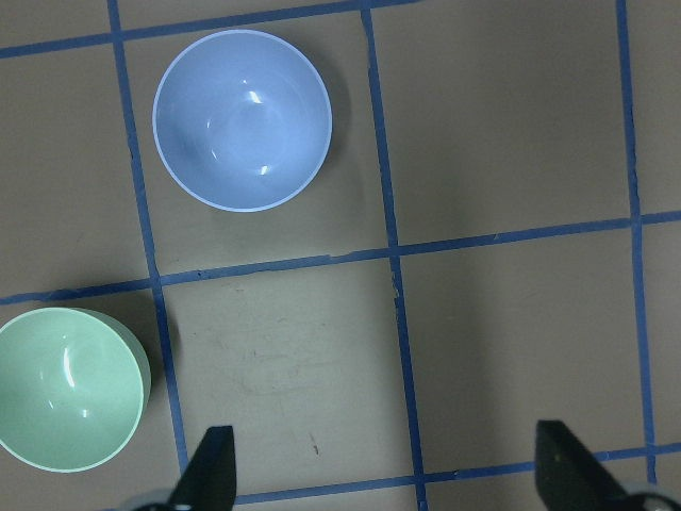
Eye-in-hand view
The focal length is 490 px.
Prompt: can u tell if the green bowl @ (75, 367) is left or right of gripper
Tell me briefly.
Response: Left, judging by the image.

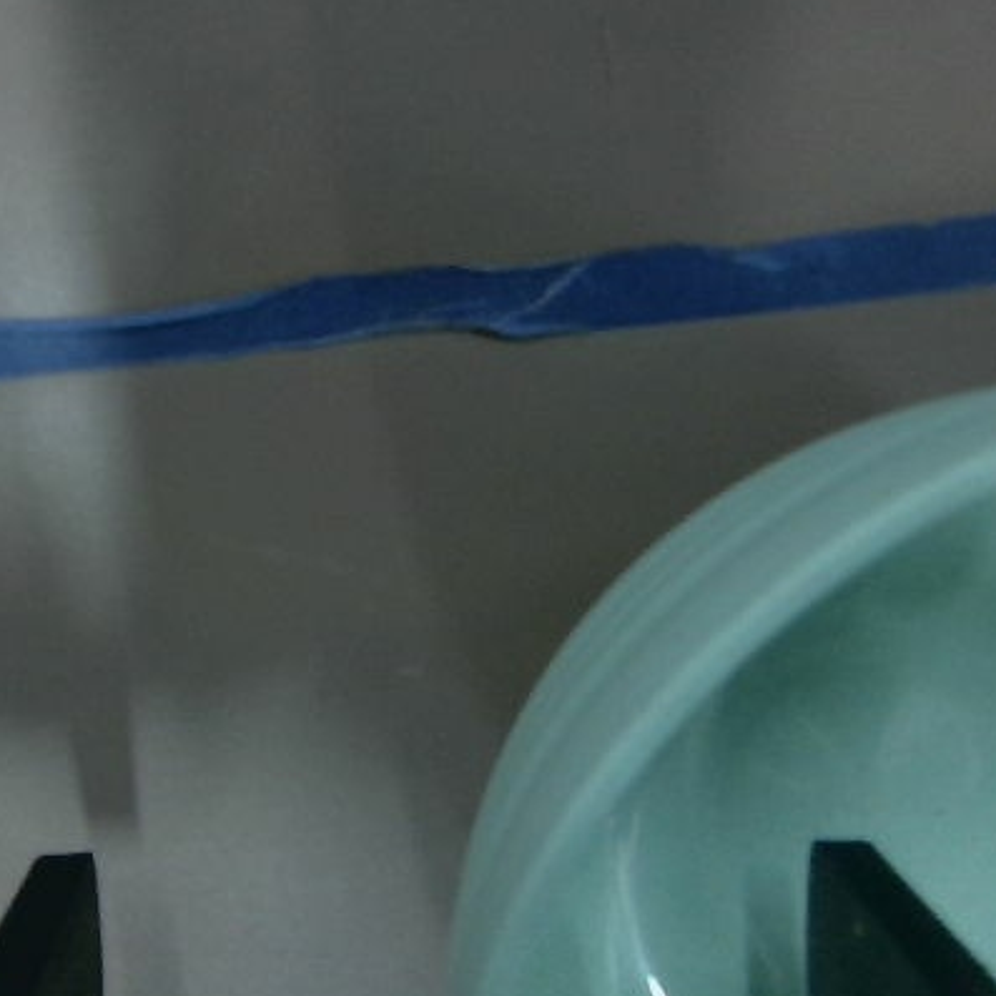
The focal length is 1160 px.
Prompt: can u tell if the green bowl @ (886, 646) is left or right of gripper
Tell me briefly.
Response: Right, judging by the image.

